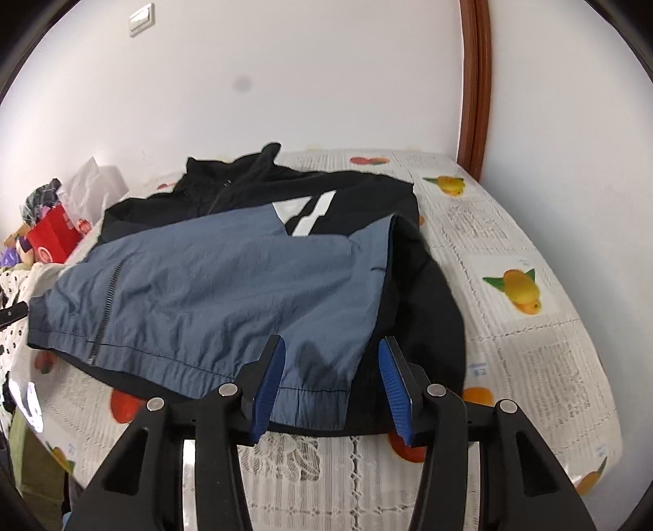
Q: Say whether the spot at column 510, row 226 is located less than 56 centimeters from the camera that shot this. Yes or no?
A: yes
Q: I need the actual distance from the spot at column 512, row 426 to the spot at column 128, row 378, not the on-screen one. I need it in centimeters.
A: 24.4 centimeters
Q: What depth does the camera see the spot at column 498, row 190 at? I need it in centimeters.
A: 45.2 centimeters
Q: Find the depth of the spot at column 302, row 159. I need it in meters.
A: 0.514 meters
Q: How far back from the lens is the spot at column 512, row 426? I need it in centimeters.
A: 5.1 centimeters
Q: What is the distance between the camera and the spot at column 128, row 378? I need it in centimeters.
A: 14.4 centimeters
